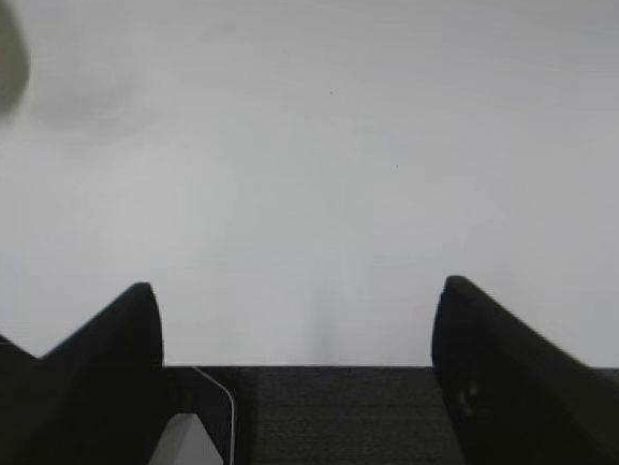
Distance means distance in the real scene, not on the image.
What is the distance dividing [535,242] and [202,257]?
18.3 centimetres

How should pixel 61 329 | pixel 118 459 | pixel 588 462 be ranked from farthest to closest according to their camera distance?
pixel 61 329, pixel 118 459, pixel 588 462

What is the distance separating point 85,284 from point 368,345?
0.508 ft

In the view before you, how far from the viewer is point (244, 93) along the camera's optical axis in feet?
0.975

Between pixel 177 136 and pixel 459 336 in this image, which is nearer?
pixel 459 336

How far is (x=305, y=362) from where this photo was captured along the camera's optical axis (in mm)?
283

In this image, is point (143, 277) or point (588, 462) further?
point (143, 277)

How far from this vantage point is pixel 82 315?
0.282m

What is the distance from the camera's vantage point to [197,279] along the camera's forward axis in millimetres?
286

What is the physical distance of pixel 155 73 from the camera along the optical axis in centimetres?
29.7

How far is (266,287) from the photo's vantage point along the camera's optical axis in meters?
0.286

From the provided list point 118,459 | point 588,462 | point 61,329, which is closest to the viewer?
point 588,462

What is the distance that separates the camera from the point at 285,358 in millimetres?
282

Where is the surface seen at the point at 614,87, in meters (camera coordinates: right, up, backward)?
(0.175, 0.083, -0.303)

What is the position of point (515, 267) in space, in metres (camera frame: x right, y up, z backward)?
(0.113, -0.019, -0.291)

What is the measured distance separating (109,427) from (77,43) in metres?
0.269

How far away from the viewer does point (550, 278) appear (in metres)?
0.291

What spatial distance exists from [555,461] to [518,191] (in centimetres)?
24.1

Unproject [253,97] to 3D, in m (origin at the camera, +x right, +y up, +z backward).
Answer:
(-0.032, 0.077, -0.297)

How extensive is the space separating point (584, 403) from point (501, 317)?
27 mm

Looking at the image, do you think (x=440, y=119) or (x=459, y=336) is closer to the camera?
(x=459, y=336)

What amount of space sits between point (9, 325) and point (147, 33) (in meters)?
0.176

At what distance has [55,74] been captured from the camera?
0.968ft
